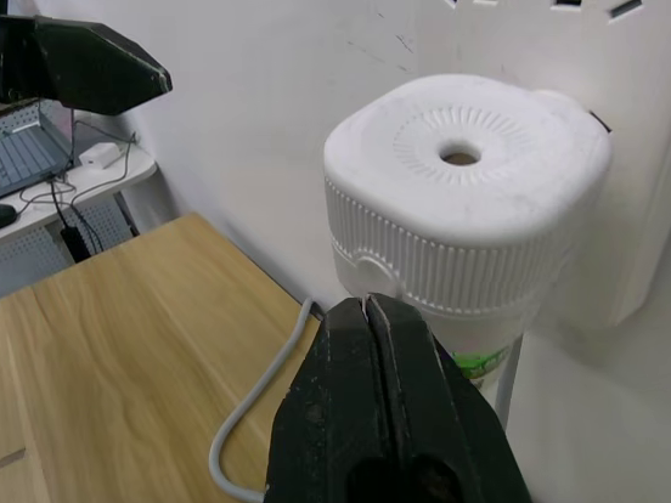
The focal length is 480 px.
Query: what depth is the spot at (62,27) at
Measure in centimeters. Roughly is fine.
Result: Around 15 centimeters
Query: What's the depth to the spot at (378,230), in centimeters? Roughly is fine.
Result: Around 10 centimeters
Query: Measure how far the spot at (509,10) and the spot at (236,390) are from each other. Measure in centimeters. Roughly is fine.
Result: Around 37 centimeters
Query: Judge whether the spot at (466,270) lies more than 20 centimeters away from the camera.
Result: No
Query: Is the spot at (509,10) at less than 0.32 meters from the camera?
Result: Yes
